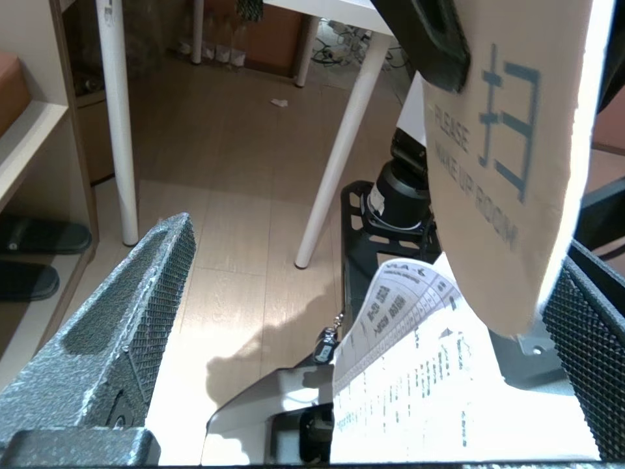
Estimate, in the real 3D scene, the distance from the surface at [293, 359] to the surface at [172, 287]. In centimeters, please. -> 96.9
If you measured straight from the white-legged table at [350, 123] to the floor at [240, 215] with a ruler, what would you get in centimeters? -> 53.0
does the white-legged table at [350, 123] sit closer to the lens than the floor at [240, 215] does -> Yep.
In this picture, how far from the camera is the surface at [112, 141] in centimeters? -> 88.9
